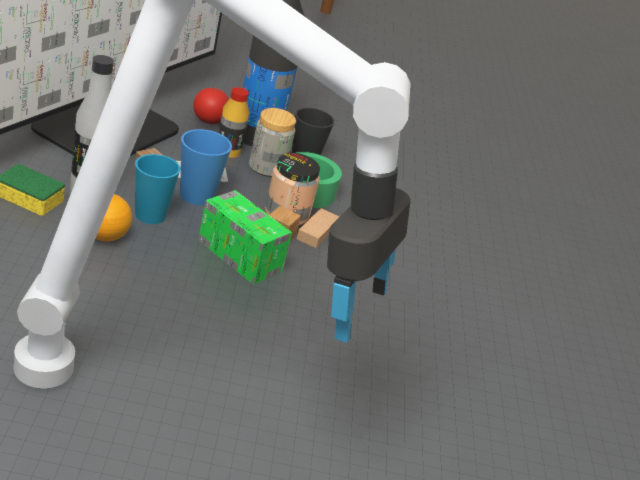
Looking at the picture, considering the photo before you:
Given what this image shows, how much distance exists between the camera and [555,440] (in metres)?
1.24

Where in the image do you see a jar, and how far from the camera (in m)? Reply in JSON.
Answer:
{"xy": [294, 185], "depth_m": 1.460}

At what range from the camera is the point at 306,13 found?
231.0cm

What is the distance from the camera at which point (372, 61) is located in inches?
84.82

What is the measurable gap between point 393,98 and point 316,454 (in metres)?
0.47

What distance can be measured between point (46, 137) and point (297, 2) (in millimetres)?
480

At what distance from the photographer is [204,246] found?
1.41 meters

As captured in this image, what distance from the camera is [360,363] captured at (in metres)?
1.27

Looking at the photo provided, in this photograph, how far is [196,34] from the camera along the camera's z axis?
1719mm

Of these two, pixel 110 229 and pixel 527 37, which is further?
pixel 527 37

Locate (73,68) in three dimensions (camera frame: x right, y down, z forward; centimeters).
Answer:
(-39.0, -27.1, 146.7)

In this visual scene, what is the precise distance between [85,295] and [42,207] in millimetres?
191

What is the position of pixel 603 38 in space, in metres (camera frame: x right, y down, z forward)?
(0.821, -0.583, 2.686)

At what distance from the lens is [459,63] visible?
7.443 feet

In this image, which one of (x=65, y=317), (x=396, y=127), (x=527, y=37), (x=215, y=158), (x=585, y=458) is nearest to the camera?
(x=396, y=127)

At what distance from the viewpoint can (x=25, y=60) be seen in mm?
1367

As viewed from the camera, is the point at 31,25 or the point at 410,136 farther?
the point at 410,136

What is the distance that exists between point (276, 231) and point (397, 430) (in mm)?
347
